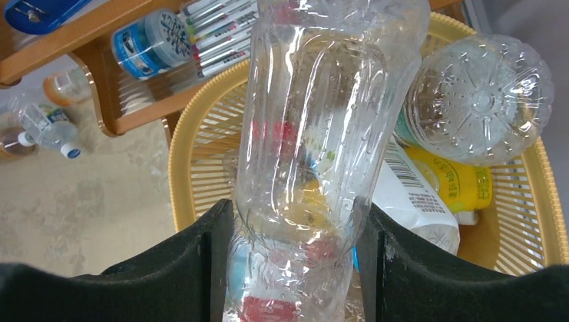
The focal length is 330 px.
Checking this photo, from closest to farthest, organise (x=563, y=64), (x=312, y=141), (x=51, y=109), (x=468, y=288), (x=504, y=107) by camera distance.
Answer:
(x=468, y=288) → (x=312, y=141) → (x=504, y=107) → (x=563, y=64) → (x=51, y=109)

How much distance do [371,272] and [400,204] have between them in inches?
2.97

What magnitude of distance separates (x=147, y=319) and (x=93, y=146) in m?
0.74

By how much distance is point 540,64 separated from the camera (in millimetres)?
149

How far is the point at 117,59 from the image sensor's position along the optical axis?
15.62 inches

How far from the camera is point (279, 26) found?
11.2 cm

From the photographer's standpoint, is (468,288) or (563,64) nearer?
(468,288)

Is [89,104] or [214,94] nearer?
[214,94]

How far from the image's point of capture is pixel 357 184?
0.405 feet

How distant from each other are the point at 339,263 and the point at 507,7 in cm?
45.7

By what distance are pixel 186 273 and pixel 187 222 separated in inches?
7.52

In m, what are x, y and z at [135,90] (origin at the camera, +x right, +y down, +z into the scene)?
(-0.208, -0.099, 0.473)

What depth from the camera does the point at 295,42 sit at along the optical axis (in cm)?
11.1

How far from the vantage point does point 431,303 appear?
60 mm

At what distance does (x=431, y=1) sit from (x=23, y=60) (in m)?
0.41

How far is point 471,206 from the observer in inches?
10.15

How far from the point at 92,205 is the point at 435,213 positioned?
71.4 centimetres

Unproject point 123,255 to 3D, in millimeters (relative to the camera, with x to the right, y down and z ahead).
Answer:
(-321, 189, 667)

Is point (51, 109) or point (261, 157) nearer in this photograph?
point (261, 157)

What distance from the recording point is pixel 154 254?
0.281ft

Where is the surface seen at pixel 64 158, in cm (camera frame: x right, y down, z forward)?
(-47.4, -0.5, 72.9)

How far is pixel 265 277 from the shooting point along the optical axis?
0.13 meters

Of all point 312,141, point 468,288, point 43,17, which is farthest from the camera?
point 43,17
